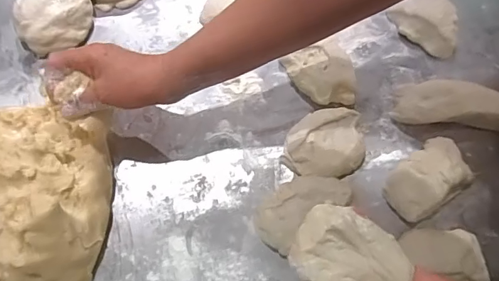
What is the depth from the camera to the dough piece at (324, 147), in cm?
54.8
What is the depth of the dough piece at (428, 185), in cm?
53.3
